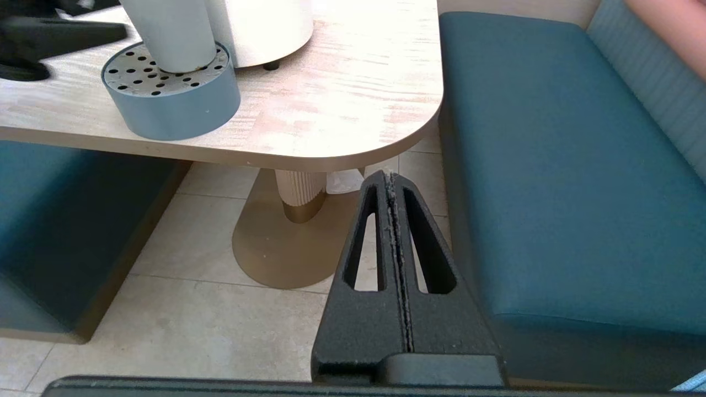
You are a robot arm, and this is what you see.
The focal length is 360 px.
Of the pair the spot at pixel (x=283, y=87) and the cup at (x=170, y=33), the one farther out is the spot at pixel (x=283, y=87).
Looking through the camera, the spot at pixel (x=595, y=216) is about 66.7 cm away.
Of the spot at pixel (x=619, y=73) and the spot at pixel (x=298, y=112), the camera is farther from the spot at pixel (x=619, y=73).
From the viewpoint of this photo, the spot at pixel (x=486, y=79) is 98.3 cm away.
